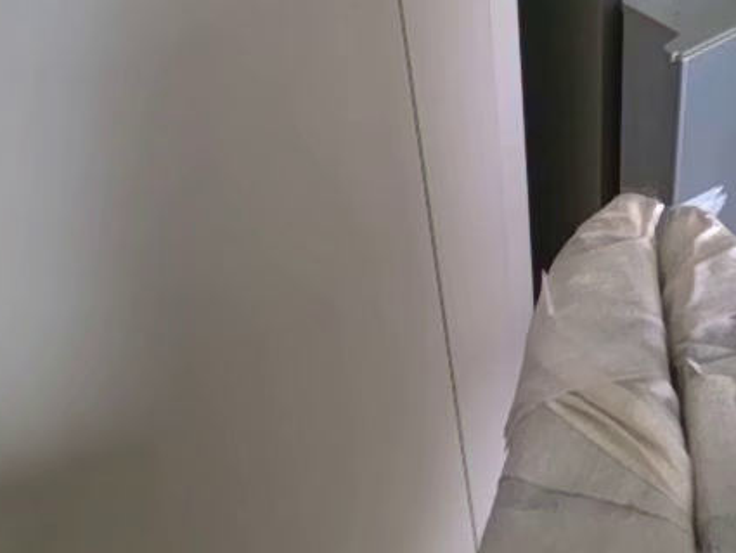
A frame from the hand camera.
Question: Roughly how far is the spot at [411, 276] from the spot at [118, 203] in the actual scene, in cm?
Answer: around 19.1 cm

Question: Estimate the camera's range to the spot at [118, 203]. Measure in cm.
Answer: around 51.6 cm

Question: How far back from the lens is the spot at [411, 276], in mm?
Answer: around 652 mm

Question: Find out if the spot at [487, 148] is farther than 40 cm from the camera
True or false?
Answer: true

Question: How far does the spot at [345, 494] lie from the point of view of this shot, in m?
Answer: around 0.744 m

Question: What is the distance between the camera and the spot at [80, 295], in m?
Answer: around 0.535 m

